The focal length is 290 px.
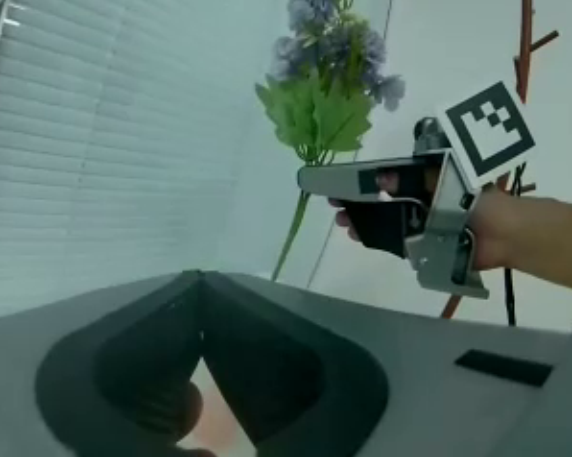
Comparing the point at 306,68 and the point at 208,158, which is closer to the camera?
the point at 306,68

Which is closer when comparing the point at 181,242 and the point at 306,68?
the point at 306,68

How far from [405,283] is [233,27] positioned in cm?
102.7

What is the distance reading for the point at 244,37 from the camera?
450mm

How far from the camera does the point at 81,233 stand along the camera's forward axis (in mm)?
377

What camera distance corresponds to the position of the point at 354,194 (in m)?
0.257

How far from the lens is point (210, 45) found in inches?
15.74

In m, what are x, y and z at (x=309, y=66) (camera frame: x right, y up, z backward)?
(0.026, 0.133, -0.223)

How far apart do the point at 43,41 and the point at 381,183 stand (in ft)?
1.299

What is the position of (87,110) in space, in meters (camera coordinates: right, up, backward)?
(-0.257, 0.144, -0.297)

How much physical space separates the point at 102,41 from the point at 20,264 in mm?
346

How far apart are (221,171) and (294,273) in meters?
0.587

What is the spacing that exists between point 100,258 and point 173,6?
426mm

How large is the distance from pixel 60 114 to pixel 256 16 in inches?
15.73

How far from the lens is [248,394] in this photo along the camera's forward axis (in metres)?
0.101

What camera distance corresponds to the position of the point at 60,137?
0.936 ft

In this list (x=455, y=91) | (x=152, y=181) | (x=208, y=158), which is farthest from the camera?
(x=455, y=91)

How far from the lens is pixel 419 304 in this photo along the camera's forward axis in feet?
3.667

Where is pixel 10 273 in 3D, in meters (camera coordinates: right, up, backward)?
(-0.377, -0.098, -0.312)

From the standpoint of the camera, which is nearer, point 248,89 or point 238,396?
point 238,396

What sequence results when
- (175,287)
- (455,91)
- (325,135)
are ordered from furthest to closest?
(455,91), (325,135), (175,287)

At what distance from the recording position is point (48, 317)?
2.54 inches

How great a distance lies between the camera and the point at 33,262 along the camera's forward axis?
0.335m
